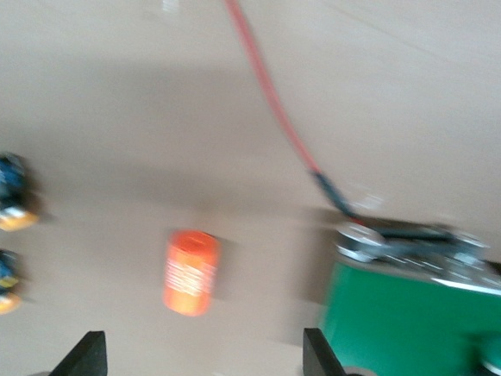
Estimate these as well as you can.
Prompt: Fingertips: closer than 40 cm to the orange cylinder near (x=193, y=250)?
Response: yes

